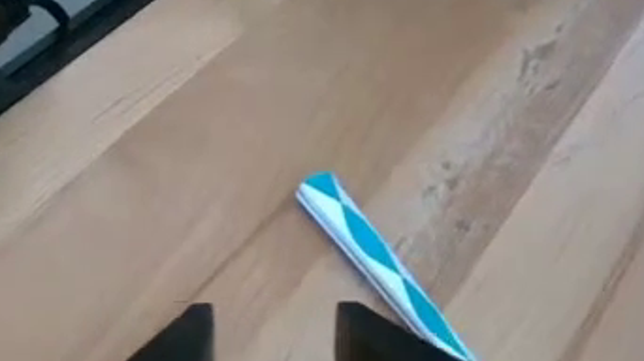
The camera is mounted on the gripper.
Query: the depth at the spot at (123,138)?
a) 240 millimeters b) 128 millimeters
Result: a)
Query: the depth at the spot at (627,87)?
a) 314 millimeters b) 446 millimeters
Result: a)
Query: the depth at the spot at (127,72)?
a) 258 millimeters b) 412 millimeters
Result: a)
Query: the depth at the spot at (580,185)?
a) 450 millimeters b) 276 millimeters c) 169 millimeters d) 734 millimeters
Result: b)
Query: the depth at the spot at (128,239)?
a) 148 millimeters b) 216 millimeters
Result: b)
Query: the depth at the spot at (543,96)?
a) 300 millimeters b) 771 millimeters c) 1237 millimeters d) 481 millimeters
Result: a)
